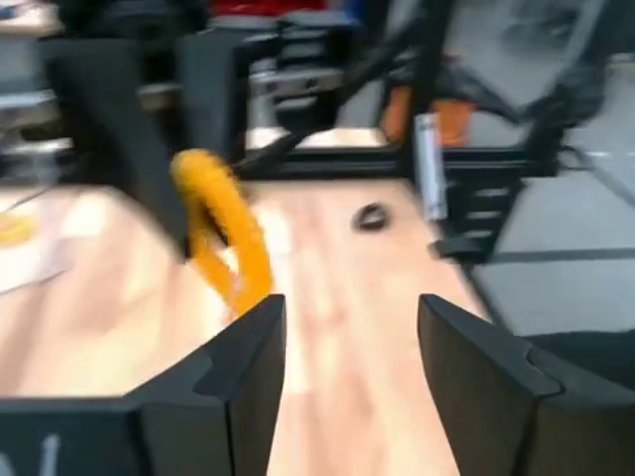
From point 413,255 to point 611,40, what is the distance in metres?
0.401

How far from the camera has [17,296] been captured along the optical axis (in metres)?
0.435

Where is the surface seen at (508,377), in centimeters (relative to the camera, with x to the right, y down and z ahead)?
(2.9, 2.1, 6.4)

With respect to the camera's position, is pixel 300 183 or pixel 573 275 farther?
pixel 573 275

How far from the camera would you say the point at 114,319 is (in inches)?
16.58

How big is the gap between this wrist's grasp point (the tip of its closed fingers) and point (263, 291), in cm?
3.3

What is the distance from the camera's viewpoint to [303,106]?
8.75 inches

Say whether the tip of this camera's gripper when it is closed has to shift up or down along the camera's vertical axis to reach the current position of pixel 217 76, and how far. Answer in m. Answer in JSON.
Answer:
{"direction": "up", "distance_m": 0.080}

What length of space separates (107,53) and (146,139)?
3.4cm

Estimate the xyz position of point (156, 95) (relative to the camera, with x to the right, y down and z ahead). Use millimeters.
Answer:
(-64, -57, 170)

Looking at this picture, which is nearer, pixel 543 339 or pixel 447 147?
pixel 543 339

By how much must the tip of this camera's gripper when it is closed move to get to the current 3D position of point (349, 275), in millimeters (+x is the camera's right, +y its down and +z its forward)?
(28, 24, 388)

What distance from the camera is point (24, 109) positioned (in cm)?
15.5

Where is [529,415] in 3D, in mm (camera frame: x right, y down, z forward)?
(30, 25, 60)

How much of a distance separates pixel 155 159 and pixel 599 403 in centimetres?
13.0

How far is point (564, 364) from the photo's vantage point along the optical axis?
6.8cm

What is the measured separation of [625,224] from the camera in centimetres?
220.8

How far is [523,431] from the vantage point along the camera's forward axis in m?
0.061

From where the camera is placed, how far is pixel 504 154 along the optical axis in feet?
2.386

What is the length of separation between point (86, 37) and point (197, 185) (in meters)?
0.082

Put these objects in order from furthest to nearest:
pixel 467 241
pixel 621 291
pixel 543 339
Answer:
1. pixel 621 291
2. pixel 543 339
3. pixel 467 241

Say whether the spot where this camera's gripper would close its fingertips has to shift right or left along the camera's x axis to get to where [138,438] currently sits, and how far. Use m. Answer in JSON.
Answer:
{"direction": "left", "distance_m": 0.025}

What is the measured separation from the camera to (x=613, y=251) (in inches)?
78.97

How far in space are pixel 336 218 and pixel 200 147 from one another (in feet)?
1.455

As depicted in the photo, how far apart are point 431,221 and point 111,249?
16.29 inches

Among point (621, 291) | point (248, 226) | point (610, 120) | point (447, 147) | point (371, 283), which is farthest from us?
point (610, 120)

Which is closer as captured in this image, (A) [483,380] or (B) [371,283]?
(A) [483,380]
